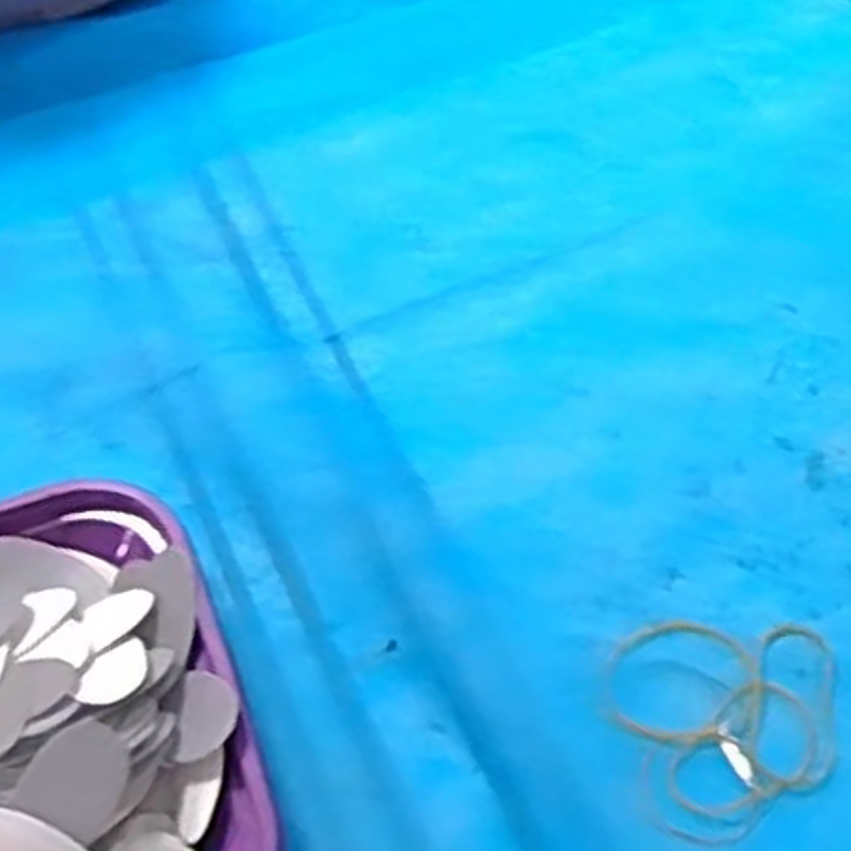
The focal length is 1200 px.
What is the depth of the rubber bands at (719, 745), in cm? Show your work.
Edges: (601, 707), (835, 707)
True span ≈ 8.0 cm
Apparent span = 835 - 601 = 234 px
Distance = focal length · true span / apparent span = 1200 · 8.0 / 234 = 41.0 cm
